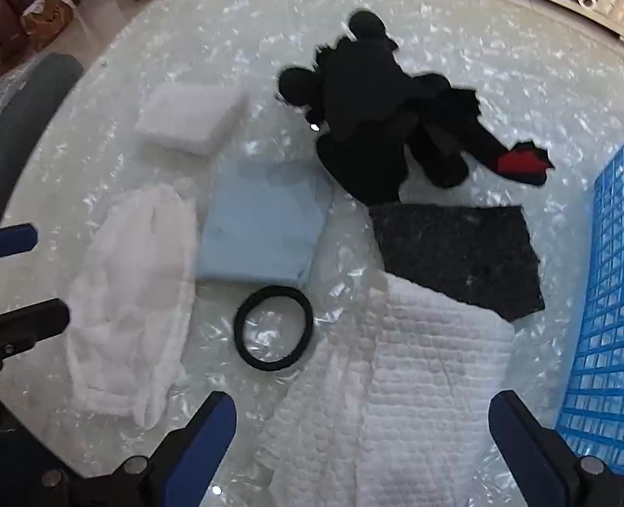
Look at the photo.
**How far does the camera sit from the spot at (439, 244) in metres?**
0.189 meters

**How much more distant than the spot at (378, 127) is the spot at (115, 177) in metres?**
0.089 meters

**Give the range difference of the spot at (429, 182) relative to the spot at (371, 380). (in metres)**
0.079 meters

